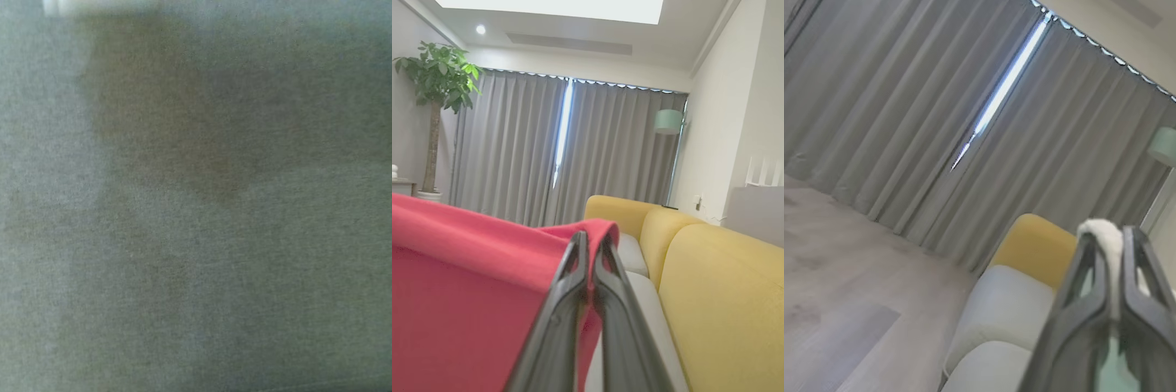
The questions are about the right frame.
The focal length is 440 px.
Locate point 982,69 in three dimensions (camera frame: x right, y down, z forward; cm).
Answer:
(2.4, -95.7, 346.5)

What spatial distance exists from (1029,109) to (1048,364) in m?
3.463

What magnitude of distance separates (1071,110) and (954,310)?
1783 millimetres

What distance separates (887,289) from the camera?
7.748 ft

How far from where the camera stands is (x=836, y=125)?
3543 mm

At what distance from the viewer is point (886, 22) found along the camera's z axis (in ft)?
11.507

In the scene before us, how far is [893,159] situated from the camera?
138.66 inches

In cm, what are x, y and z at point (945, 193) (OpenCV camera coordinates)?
(-24.2, -1.7, 349.5)

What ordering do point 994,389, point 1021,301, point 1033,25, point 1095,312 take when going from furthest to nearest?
point 1033,25 → point 1021,301 → point 994,389 → point 1095,312

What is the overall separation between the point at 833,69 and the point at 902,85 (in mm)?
476

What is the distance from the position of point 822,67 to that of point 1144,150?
2.436m

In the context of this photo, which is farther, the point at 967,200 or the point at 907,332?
the point at 967,200

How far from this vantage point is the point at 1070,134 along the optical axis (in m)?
3.418

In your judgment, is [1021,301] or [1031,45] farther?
[1031,45]

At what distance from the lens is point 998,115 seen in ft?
11.356

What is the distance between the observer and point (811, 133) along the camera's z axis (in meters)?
3.551

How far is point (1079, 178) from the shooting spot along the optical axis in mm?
3418

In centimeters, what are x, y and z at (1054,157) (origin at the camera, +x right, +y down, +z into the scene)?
(56.7, -30.2, 342.9)

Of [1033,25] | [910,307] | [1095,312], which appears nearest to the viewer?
[1095,312]

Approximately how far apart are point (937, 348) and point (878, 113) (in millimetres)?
2054

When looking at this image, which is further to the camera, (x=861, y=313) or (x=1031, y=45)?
(x=1031, y=45)

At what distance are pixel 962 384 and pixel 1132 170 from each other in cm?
267.4

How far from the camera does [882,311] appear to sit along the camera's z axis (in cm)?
208.0
